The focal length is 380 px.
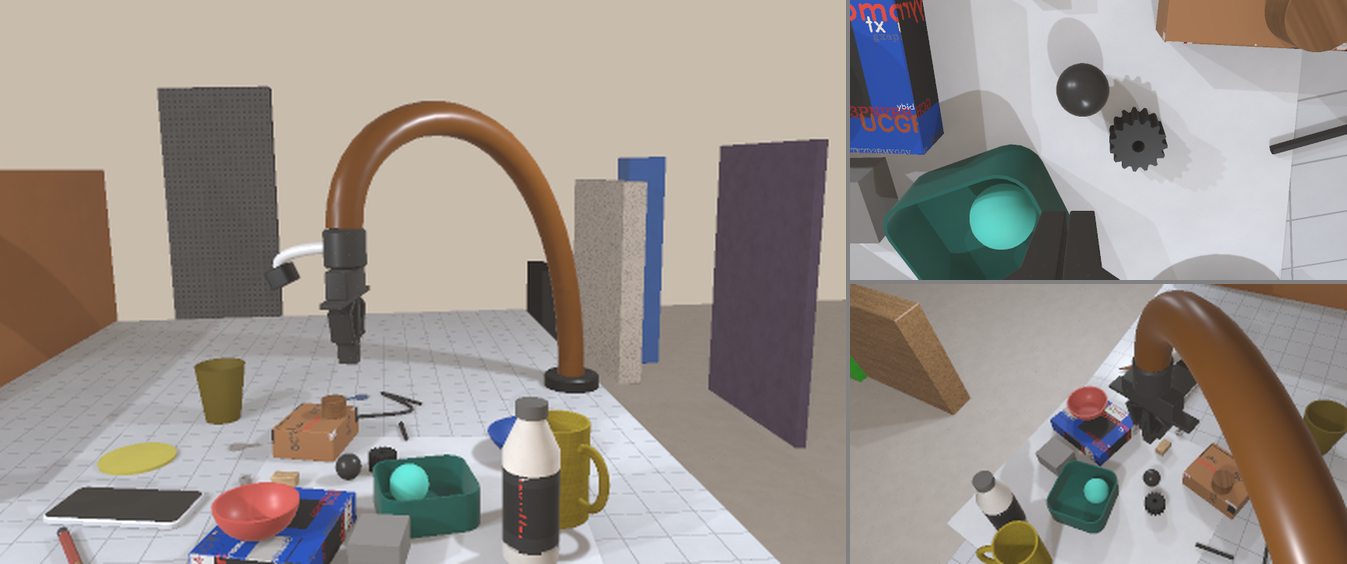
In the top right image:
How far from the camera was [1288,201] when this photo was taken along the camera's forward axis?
27.3 cm

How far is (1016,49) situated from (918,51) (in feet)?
0.178

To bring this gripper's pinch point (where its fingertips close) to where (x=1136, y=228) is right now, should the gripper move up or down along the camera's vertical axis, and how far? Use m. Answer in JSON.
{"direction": "down", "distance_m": 0.036}

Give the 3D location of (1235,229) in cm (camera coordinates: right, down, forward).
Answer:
(10.2, 6.6, 28.4)

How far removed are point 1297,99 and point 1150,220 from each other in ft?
0.423

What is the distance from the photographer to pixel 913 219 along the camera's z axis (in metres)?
0.268

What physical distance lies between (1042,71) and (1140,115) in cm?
6.7

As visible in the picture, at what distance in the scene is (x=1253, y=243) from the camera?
0.948 ft

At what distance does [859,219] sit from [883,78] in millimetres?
101

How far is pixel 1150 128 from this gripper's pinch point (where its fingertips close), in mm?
128

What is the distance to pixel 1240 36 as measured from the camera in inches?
7.29

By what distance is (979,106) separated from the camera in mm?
246

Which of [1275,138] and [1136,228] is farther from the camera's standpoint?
[1136,228]

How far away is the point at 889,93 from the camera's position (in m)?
0.209

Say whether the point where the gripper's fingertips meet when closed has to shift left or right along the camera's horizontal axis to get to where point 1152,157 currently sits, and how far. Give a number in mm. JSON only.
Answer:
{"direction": "right", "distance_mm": 42}

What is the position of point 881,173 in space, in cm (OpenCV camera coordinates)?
(-14.7, 2.3, 25.8)

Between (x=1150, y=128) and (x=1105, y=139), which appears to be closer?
(x=1150, y=128)

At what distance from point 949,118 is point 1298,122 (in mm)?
228

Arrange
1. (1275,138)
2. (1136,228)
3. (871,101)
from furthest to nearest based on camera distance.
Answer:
(1136,228) → (1275,138) → (871,101)

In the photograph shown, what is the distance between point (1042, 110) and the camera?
0.246 m

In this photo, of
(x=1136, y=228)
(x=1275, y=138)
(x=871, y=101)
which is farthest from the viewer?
(x=1136, y=228)

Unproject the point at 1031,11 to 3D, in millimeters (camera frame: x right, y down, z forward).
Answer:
(-39, -74, 220)

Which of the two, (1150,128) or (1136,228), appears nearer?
(1150,128)

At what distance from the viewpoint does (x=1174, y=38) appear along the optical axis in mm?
186

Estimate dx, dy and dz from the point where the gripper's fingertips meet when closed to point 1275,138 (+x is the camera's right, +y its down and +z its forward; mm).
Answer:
(125, -31, 141)

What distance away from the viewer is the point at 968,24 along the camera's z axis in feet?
0.734

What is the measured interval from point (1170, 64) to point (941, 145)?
0.161 metres
